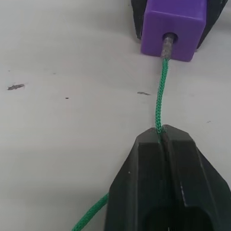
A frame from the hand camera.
Prompt: How much farther from the camera is point (15, 65) than point (62, 141) (centimetres)? Roughly is fine. Reply in plain English.
Response: About 2 cm further away.

Prompt: Quick check: how far is point (137, 83) from point (24, 185) (centimetres)? Roughly is fine. Reply in plain English.
Response: 7 cm

Prompt: Work out how far point (15, 65) is from point (62, 141). [centimetres] Roughly is fine. Reply in plain English.
Response: Looks like 5 cm.

Prompt: I'm wondering how far point (73, 101) is from point (15, 194). [centimetres] Roughly is fine. Reply in plain English.
Response: Roughly 4 cm in a straight line.

Prompt: farther from camera: point (15, 194) or point (137, 83)? Reply in plain English.
Response: The farther one is point (137, 83).

Prompt: Along the viewing direction, how far away is point (73, 101) (centimetres)? Roughly is fine. Reply in plain English.
Response: 11 cm, roughly.

